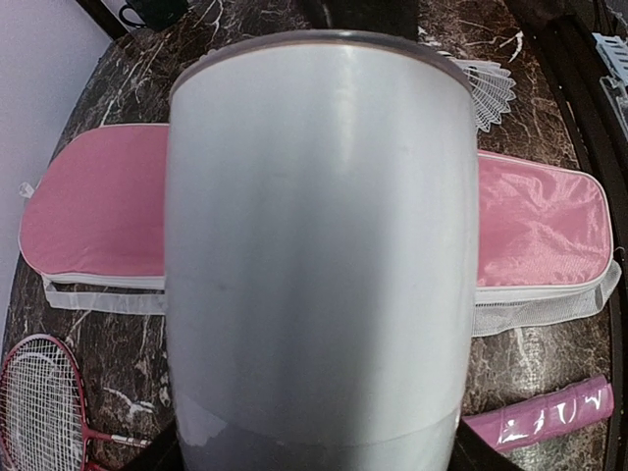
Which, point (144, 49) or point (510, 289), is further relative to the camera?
point (144, 49)

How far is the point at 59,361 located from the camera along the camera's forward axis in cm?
28.8

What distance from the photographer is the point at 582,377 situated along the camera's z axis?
0.15 metres

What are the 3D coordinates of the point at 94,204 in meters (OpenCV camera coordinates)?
(-0.247, -0.038, 0.340)

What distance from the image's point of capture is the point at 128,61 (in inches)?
18.82

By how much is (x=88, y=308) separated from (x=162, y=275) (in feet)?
0.41

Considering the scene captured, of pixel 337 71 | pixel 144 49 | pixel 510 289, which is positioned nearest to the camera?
pixel 337 71

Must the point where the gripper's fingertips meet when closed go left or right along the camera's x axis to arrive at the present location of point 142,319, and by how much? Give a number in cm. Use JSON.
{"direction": "left", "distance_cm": 14.9}

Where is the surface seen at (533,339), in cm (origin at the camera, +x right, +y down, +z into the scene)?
(14.3, 6.4, 17.1)

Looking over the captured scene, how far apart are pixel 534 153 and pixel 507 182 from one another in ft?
0.15

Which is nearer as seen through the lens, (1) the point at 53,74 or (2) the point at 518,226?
(2) the point at 518,226

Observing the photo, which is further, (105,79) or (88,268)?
(105,79)

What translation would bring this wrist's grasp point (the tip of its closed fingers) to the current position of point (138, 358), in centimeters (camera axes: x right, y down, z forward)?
(-15.0, 5.4, 16.8)

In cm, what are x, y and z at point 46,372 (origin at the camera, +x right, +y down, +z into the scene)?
(-30.5, 15.9, 29.3)

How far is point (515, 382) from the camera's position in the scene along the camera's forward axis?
0.546 feet

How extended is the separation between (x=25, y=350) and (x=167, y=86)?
403mm

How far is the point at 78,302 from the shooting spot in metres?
0.30

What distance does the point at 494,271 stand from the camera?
178 mm

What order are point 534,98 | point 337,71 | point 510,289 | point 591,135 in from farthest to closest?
point 534,98 → point 591,135 → point 510,289 → point 337,71

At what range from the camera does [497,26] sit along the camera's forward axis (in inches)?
10.19

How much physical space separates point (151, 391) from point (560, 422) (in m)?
0.30

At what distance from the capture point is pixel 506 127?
0.22m

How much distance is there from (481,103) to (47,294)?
0.47 metres

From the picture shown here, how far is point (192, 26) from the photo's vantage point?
440mm

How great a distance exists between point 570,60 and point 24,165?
78.1cm

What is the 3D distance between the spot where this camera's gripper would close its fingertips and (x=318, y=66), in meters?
0.09

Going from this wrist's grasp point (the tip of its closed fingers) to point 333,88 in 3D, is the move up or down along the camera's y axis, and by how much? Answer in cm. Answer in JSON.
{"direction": "up", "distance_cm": 7.2}
